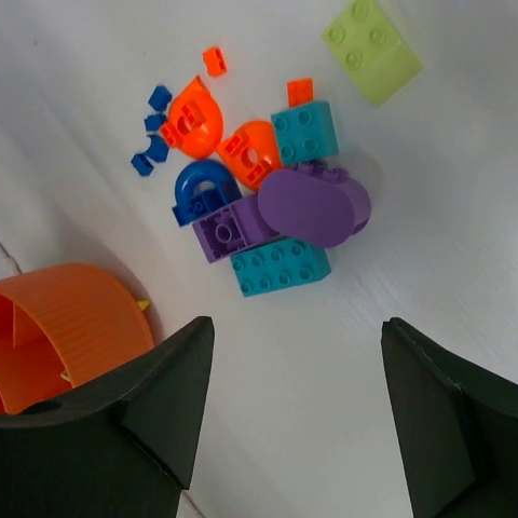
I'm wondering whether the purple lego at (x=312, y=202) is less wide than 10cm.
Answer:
yes
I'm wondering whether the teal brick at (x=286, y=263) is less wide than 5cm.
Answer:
yes
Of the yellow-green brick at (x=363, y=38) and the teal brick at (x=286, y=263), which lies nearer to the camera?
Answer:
yellow-green brick
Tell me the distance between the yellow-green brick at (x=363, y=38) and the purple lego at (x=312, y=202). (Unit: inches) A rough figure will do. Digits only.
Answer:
4
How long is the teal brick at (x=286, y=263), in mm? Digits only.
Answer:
65
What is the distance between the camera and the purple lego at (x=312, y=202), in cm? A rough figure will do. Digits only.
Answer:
24
